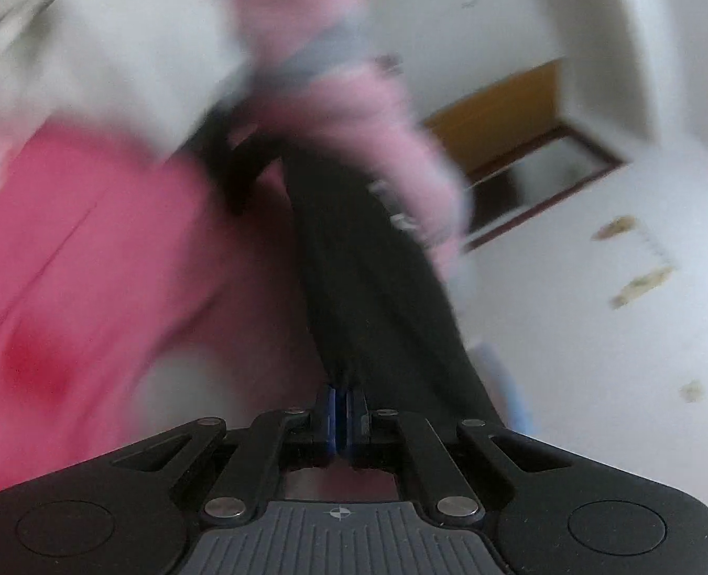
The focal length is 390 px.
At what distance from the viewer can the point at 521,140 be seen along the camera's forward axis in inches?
104.15

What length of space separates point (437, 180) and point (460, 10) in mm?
2020

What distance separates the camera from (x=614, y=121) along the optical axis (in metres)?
2.26

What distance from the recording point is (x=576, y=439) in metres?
1.37

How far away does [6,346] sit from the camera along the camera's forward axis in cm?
12.9

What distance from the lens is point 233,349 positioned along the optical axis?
0.29 m

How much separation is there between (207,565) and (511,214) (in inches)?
109.23

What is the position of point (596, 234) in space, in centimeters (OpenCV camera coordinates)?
(134.7, -30.3, 188.2)

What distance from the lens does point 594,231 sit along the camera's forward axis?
190.2 cm

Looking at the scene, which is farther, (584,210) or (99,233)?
(584,210)

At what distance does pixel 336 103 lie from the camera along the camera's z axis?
614 mm

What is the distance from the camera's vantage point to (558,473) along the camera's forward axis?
63 millimetres

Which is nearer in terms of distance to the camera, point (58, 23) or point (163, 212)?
point (58, 23)

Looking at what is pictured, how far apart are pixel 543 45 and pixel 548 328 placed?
205.5 cm

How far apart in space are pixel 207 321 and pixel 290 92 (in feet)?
1.48

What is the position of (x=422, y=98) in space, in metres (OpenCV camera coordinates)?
(0.471, -1.296, 2.450)

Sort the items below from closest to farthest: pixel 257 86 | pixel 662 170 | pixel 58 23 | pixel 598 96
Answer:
1. pixel 58 23
2. pixel 257 86
3. pixel 662 170
4. pixel 598 96

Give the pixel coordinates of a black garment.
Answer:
(382, 272)
